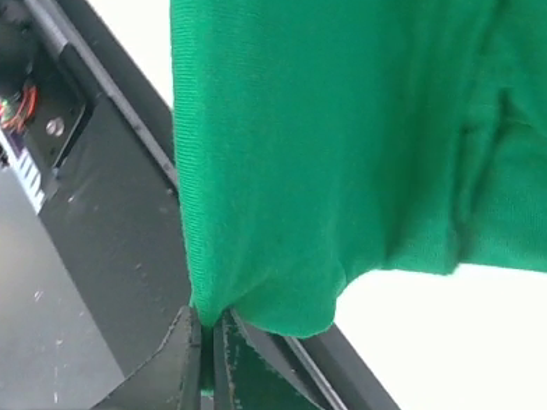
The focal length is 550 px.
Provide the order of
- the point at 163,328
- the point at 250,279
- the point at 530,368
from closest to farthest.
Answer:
the point at 250,279 < the point at 530,368 < the point at 163,328

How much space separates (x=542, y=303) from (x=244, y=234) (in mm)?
166

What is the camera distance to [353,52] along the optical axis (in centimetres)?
20.4

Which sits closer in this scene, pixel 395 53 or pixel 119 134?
pixel 395 53

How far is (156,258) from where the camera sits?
37.0 centimetres

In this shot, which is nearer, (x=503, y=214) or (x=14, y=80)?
(x=503, y=214)

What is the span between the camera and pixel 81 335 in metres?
0.431

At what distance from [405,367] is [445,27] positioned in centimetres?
16.2

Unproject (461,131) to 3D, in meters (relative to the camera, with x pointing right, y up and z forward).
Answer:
(0.085, 0.032, 0.260)

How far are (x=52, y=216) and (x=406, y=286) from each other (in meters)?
0.303

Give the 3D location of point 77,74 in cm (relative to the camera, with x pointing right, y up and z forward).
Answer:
(-15.3, 10.1, 41.5)

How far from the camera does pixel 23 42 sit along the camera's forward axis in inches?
16.81

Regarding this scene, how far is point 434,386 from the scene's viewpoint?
0.267 metres

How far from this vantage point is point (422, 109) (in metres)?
0.265

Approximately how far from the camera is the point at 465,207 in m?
0.258

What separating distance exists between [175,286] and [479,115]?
0.697ft

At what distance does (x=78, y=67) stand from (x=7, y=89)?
0.070m

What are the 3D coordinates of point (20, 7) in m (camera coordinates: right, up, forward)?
(-0.215, 0.168, 0.452)

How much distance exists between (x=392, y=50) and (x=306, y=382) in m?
0.182

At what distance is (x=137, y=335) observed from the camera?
0.384m

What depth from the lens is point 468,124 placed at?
25.9cm

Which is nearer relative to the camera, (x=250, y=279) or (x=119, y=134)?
(x=250, y=279)

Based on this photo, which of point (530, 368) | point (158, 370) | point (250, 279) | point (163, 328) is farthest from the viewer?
point (163, 328)
